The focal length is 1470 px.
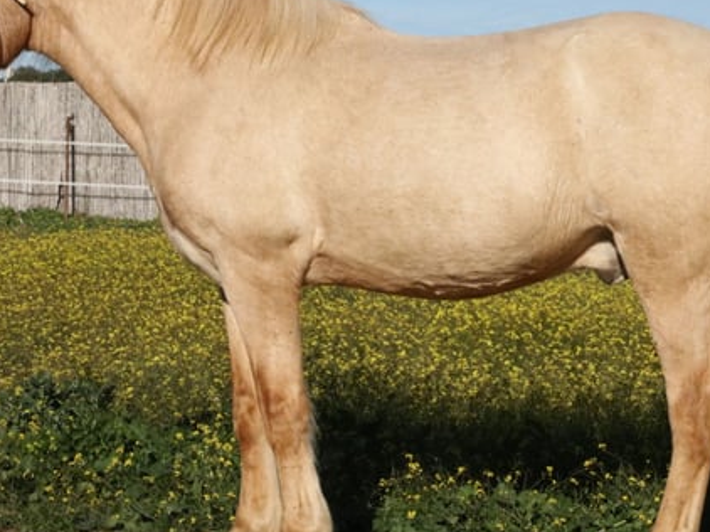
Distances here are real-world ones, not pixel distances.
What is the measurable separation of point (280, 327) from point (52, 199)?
20.8m

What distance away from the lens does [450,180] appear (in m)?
5.44

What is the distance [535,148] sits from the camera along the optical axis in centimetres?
538

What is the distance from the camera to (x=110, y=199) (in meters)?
25.5

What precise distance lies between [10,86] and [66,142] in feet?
5.34

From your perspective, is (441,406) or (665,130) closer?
(665,130)

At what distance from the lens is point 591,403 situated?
8349 millimetres

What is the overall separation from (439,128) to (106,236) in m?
13.5

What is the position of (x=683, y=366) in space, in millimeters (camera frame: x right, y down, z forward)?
(1218, 371, 5447)

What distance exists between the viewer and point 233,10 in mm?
5872

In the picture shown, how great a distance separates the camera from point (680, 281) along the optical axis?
5.38 m

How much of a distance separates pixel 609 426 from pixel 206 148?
3.21m

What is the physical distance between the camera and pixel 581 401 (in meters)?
8.40

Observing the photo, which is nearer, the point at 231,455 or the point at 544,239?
the point at 544,239

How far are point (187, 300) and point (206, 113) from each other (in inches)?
261

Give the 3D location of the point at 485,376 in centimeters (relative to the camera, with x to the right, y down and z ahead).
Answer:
(79, 66, 888)

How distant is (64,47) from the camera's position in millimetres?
6072

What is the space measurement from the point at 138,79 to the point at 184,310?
19.1ft

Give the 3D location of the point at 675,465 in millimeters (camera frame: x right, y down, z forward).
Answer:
(1207, 750, 5541)

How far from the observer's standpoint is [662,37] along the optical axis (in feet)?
17.8

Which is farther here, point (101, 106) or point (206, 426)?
point (206, 426)
